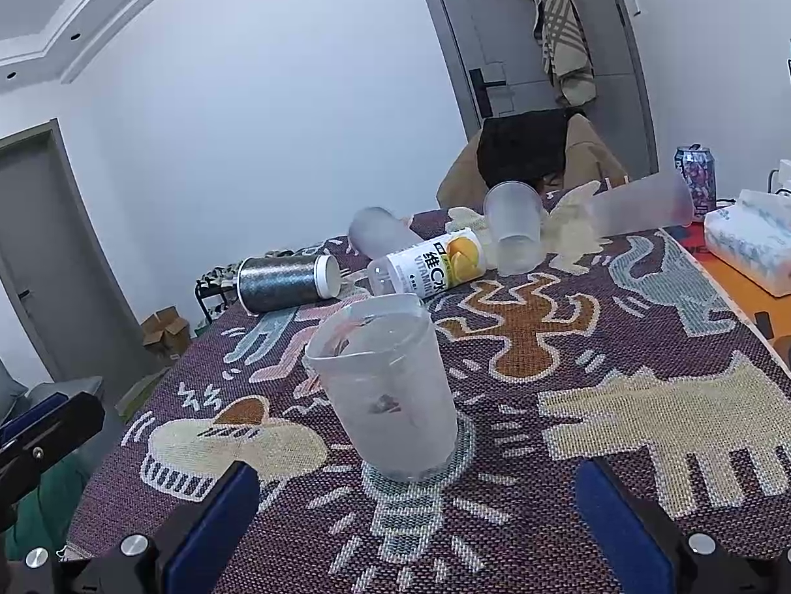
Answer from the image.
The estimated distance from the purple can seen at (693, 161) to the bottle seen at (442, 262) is 0.402 m.
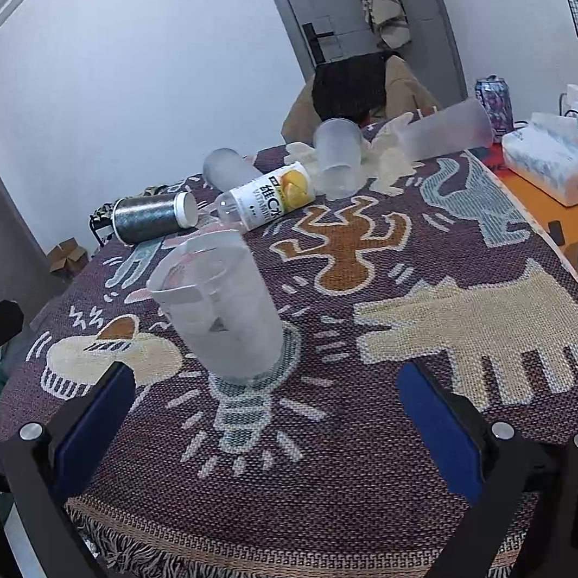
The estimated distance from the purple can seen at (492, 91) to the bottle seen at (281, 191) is 0.397 m.
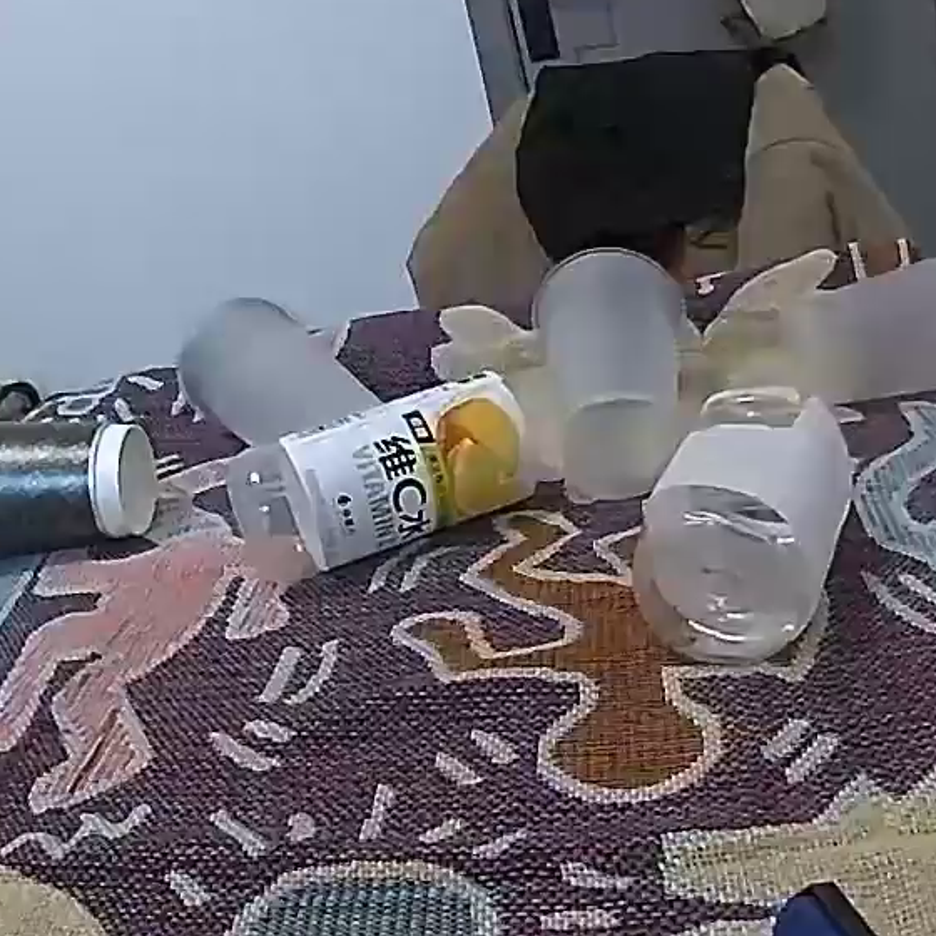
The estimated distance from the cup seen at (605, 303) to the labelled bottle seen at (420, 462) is 0.158 m.
